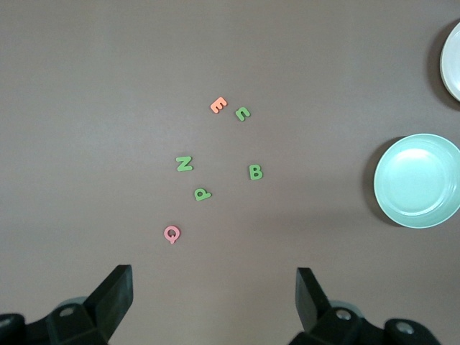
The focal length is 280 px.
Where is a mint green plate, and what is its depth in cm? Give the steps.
Position in the image: (418, 180)
Endpoints: (416, 134), (416, 228)
Span in pixels = 228 - 134 = 94 px
Actual span: about 19.7 cm
Depth = focal length * actual span / span in pixels = 280 * 19.7 / 94 = 58.7 cm
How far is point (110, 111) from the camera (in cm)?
58.6
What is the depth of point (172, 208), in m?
0.602
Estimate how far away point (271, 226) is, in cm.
60.6
